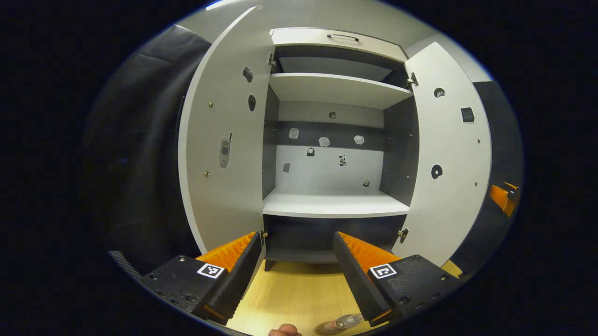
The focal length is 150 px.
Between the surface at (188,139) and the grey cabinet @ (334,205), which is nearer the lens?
I'd say the surface at (188,139).
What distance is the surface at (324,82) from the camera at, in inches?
The surface at (324,82) sits about 16.3 in away.
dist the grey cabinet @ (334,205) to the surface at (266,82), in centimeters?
approx 48.4 cm
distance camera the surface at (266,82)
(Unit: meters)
That's 0.363 m.
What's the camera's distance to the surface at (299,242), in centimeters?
I'd say 51.1 cm.
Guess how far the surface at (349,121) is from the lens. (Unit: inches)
Estimated at 25.1 in.
